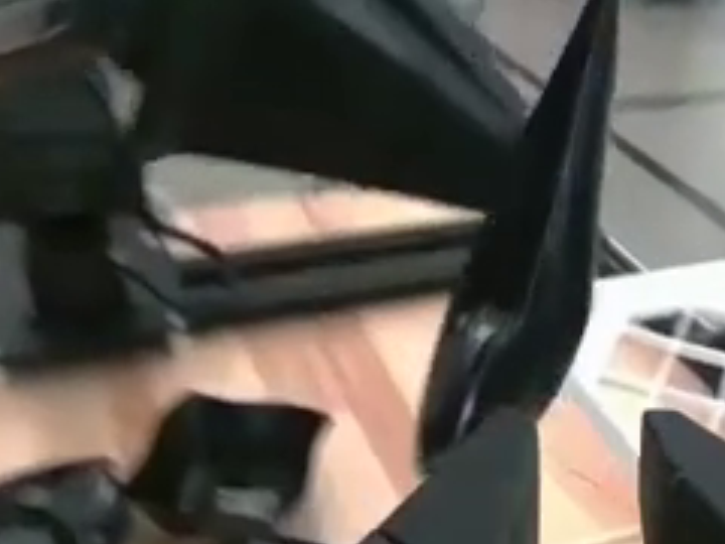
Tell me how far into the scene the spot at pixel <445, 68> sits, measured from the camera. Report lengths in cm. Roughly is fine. 19 cm
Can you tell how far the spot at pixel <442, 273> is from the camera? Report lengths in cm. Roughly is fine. 77 cm
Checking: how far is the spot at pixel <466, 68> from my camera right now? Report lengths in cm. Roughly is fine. 20 cm
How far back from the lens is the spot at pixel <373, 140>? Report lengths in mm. 192 mm
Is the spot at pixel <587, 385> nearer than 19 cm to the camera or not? no
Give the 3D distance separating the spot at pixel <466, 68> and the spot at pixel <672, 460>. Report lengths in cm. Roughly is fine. 12 cm
